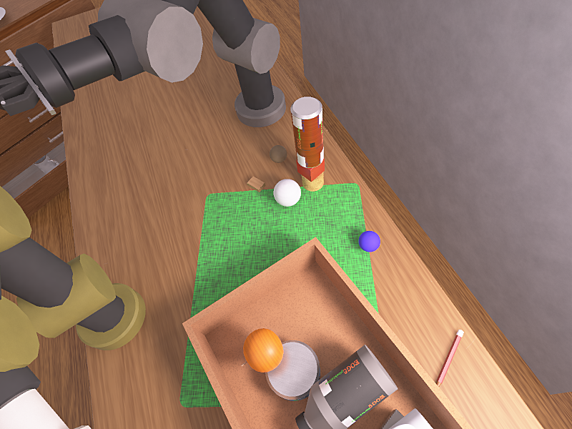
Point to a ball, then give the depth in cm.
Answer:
(278, 154), 76.6 cm

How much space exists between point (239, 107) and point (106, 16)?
0.41 m

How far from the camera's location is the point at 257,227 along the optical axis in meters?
0.71

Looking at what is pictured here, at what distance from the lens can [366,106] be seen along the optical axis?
4.520 ft

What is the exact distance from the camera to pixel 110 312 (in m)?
0.58

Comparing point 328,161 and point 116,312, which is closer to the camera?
point 116,312

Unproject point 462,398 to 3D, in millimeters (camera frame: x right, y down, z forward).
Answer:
(264, 276, 520)

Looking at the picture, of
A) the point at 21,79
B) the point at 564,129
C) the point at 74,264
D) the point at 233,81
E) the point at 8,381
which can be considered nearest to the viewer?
the point at 8,381

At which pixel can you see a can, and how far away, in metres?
[294,372], 0.529 metres

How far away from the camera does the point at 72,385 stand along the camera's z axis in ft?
3.91

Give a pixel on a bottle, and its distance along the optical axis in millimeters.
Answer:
(347, 392), 461 millimeters

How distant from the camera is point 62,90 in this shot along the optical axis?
43.0 centimetres

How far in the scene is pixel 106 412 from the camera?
0.56m

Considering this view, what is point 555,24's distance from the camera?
60.1cm

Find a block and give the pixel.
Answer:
[256, 184]

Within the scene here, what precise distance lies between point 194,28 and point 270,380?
1.728 ft

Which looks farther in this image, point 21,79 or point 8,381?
point 21,79

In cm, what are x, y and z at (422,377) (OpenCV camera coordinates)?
(18.7, 22.3, 47.3)

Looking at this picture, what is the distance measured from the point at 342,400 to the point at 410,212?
105.9 centimetres

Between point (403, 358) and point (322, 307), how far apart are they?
0.523ft

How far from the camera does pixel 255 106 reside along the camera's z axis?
0.84 metres
